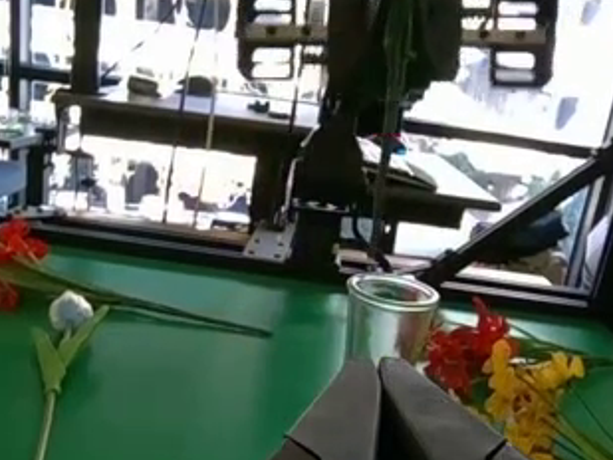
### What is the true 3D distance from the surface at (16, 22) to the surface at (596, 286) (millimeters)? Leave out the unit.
3440

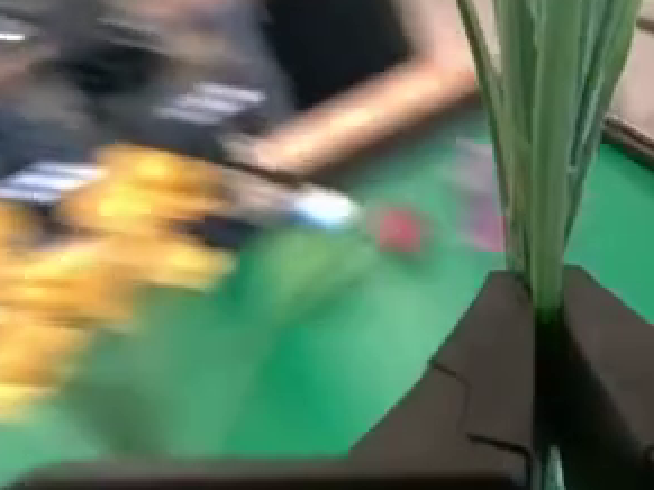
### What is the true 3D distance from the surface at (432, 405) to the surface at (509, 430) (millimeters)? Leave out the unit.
8

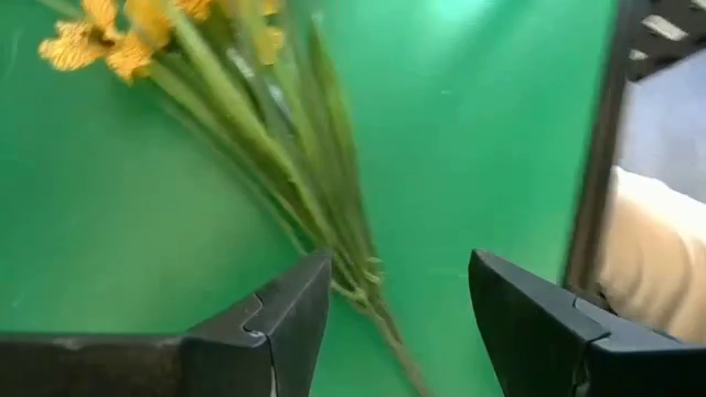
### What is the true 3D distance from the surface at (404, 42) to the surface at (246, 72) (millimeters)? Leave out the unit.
89

